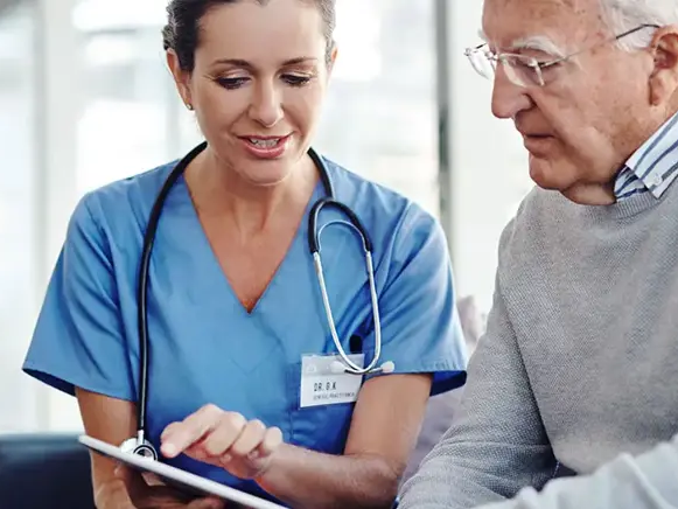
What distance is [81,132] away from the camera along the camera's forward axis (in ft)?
12.8

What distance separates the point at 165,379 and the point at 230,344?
97 mm

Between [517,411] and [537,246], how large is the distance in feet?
0.60

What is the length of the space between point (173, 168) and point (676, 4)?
81 centimetres

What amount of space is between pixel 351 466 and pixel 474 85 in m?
1.84

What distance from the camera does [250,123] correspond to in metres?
1.58

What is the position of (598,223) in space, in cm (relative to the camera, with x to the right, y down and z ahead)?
(26, -3, 126)

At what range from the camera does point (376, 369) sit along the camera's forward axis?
1.61 metres

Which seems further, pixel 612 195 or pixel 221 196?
pixel 221 196

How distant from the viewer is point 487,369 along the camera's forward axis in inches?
54.5

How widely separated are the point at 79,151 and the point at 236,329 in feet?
7.94

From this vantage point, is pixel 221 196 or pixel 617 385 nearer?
pixel 617 385

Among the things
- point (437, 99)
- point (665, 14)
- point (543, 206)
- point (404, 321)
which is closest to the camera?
point (665, 14)

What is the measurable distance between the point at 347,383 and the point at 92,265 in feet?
1.25

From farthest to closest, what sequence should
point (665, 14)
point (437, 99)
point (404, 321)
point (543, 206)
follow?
1. point (437, 99)
2. point (404, 321)
3. point (543, 206)
4. point (665, 14)

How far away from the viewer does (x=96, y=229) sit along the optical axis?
168cm

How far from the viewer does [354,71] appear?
3.42 metres

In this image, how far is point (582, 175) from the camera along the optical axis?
1220 mm

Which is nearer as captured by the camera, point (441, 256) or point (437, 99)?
point (441, 256)

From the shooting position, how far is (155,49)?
389 cm

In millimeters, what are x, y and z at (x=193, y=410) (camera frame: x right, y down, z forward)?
(-191, 204, 1605)

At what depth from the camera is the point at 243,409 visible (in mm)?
1615

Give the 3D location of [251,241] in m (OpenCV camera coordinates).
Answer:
(-0.12, -0.02, 1.70)
